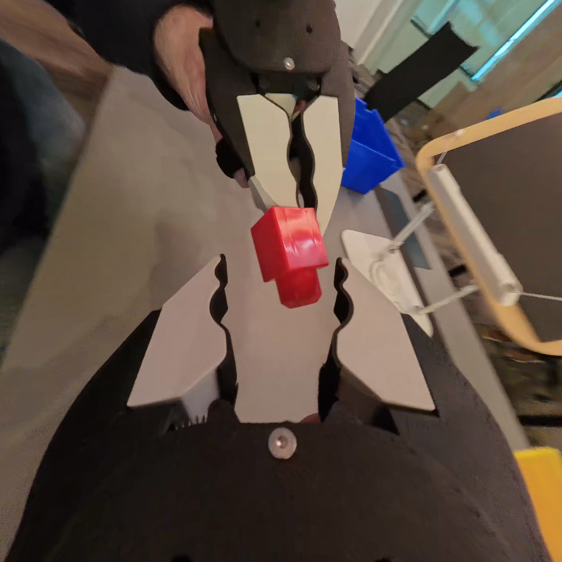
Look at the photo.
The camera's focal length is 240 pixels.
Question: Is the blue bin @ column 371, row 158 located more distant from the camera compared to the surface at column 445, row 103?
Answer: no

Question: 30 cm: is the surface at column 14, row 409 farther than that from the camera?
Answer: no

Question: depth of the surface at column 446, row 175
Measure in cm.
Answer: It's roughly 33.3 cm from the lens.

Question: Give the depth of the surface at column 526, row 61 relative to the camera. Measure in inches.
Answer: I'd say 101.6 in.

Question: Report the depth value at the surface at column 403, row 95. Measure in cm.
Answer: Roughly 106.0 cm.

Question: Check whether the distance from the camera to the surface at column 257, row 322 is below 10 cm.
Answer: no

